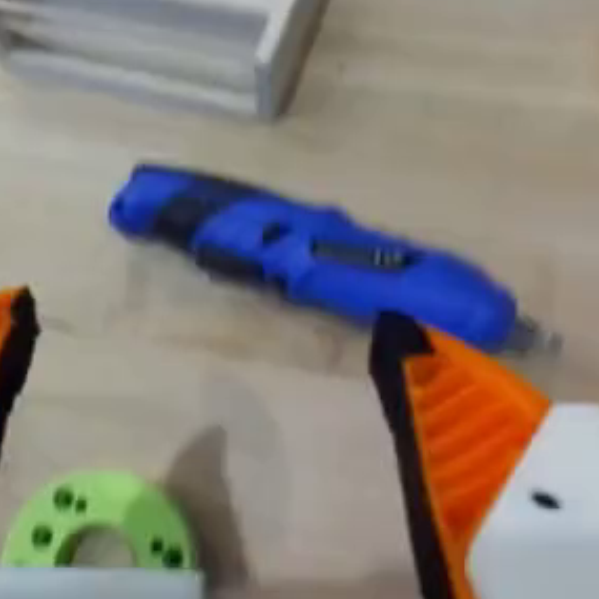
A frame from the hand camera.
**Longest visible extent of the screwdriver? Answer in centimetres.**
22.0 centimetres

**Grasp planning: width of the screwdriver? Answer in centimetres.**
4.8 centimetres

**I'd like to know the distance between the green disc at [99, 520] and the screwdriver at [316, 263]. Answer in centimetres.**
15.3 centimetres

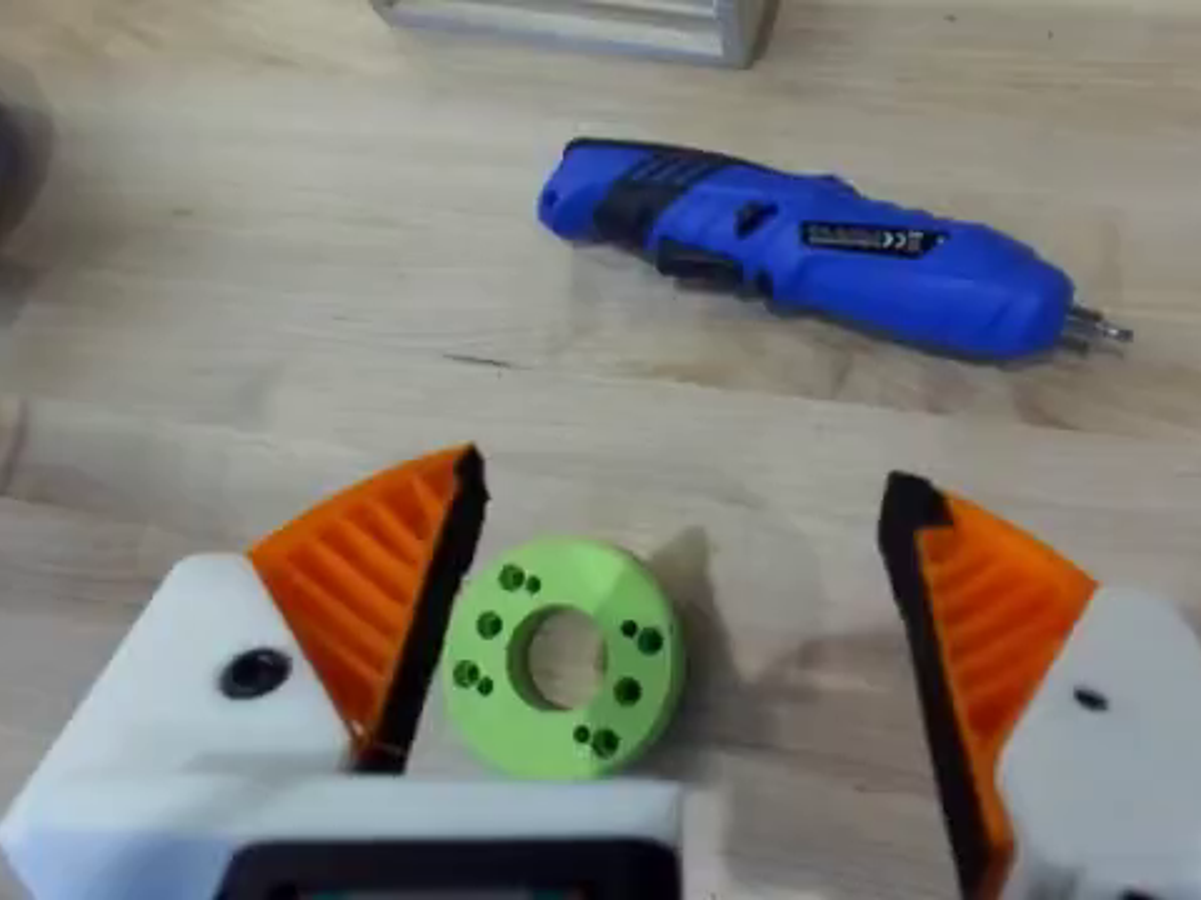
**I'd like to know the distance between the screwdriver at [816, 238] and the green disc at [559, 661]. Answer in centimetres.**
18.2 centimetres

